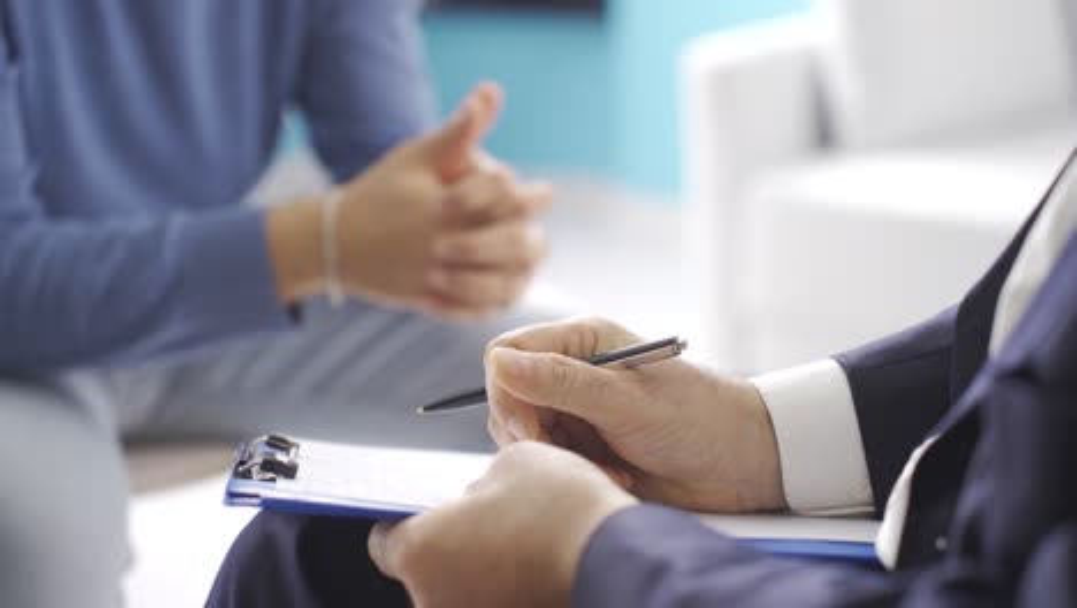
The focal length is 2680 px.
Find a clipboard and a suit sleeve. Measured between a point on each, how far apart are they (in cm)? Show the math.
Clipboard: at (449, 477), depth ≈ 127.0 cm
Suit sleeve: at (900, 394), depth ≈ 128.7 cm
Difference across the image ≈ 22.0 cm
Depth difference = 128.7 − 127.0 = 1.7 cm
Distance = √(difference across the image² + depth difference²) = √(22.0² + 1.7²) = 22.1 cm
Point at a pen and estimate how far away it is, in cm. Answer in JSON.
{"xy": [597, 360], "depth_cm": 126.0}
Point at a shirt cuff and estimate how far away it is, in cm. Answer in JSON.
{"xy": [818, 438], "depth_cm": 128.7}
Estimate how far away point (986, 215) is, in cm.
230.0
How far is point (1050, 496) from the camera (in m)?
1.030
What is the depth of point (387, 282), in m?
1.760
